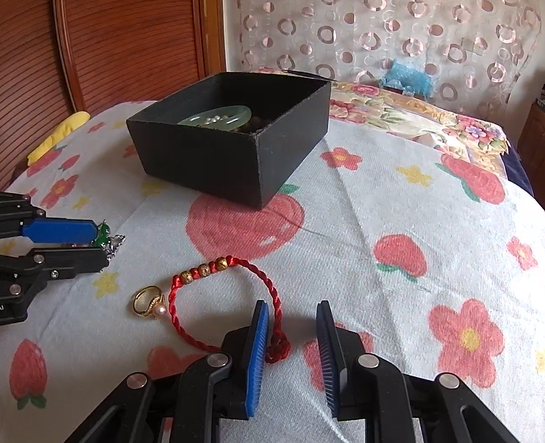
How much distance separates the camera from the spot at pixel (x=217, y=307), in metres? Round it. The camera is 0.13 metres from the spot at pixel (x=217, y=307).
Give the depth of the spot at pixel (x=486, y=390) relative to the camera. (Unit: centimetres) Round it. The depth is 8 centimetres.
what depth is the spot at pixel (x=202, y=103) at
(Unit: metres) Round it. It's roughly 0.25 metres from the lens.
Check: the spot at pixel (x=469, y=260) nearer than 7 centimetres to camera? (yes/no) No.
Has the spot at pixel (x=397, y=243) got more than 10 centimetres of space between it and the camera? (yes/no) Yes.
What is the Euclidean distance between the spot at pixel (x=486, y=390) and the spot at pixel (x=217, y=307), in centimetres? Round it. My estimate is 15 centimetres.
